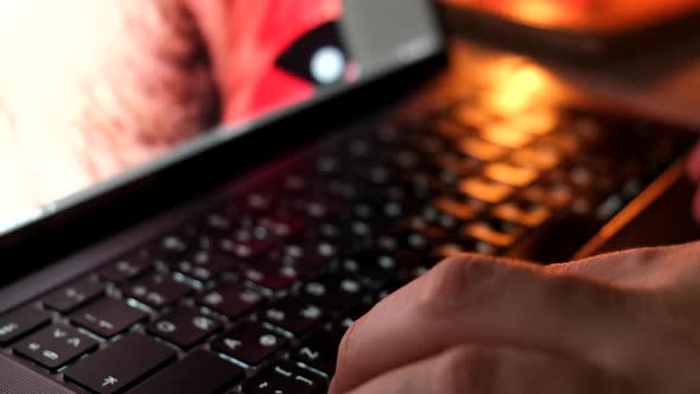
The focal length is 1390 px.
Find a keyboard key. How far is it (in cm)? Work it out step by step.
Position in the image: (55, 345)
Endpoints: (14, 350), (96, 342)
Size in pixels = sqrt((96 - 14)^2 + (350 - 342)^2) = 82 px
Actual size ≈ 1.8 cm
Depth = focal length * actual size / size in pixels = 1390 * 1.8 / 82 = 30.5 cm
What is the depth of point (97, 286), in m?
0.33
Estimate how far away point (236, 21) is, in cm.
39.5
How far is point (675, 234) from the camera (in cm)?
34.5
